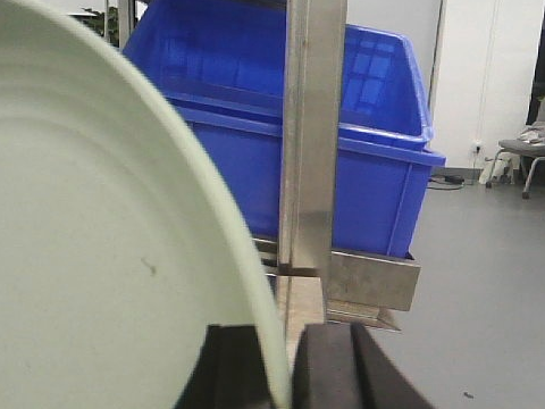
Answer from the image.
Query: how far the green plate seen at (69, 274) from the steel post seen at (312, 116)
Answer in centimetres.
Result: About 51.4 centimetres.
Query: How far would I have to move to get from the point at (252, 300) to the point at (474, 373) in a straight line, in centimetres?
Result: I get 195.2 centimetres.
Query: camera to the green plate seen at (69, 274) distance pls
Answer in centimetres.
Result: The depth is 15.2 centimetres.
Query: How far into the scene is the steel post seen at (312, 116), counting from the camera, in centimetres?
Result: About 64.2 centimetres.
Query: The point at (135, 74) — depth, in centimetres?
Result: It's about 11.9 centimetres away.
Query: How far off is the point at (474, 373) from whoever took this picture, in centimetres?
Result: Its depth is about 185.4 centimetres.
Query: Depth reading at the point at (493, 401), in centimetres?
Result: 169.7 centimetres or so.
